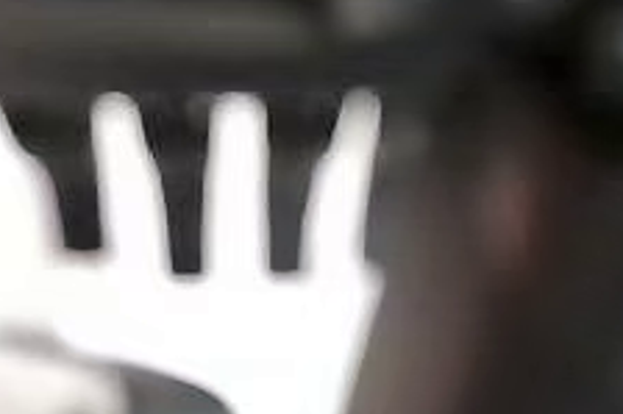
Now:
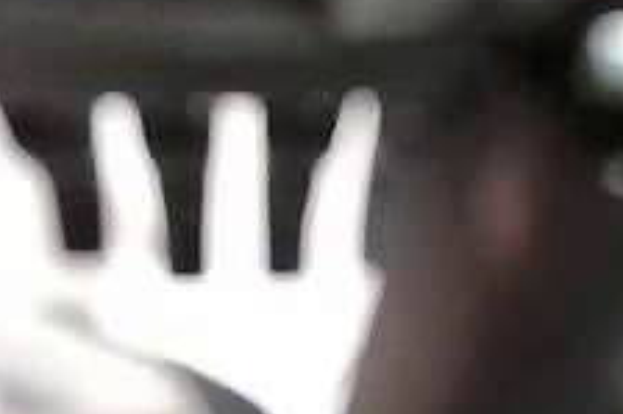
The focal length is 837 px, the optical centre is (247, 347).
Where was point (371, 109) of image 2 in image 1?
on the gripper
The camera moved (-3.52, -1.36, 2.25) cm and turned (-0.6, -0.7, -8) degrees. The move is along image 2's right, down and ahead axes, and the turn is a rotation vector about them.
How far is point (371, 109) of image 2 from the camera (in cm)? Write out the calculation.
Same point in image 1: it moves with the camera, so can't triangulate
Depth by eye ~ 7.2 cm
